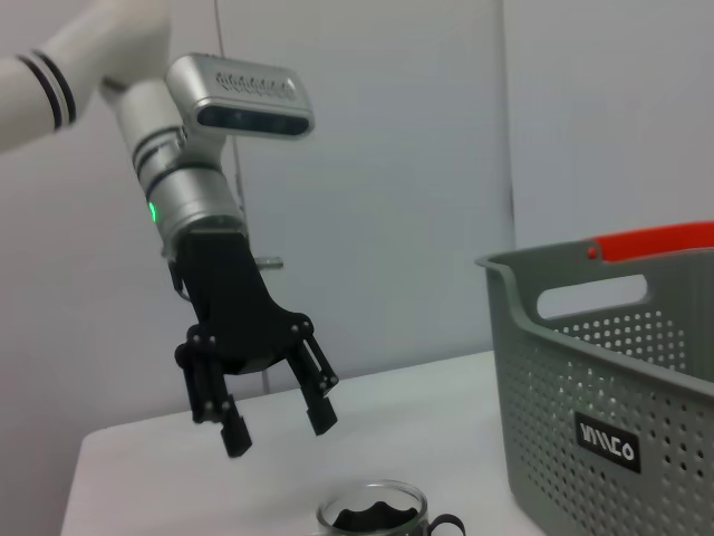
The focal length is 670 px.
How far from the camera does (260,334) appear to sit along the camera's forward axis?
0.46m

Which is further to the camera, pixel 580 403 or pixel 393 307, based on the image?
pixel 393 307

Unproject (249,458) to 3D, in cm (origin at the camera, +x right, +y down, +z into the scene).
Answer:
(-11.6, 19.0, 68.6)

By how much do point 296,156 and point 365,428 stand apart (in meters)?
0.37

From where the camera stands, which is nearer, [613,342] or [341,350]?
[613,342]

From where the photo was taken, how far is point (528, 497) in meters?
0.51

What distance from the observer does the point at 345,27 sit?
0.88 m

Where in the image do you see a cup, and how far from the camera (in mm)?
(374, 516), 498 mm

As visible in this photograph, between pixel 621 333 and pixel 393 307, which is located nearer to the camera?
pixel 621 333

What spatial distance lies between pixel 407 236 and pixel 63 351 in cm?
46.7

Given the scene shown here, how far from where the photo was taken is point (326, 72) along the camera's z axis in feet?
2.89

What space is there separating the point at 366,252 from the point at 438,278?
0.365 ft

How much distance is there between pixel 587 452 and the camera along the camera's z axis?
1.370 ft

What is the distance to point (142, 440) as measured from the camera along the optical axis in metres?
0.77

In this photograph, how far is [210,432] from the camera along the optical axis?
76.7 centimetres

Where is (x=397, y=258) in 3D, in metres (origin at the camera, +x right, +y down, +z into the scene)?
(0.047, -0.016, 0.933)

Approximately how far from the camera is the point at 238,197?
88.1 cm

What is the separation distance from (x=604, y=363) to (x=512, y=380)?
0.13 m
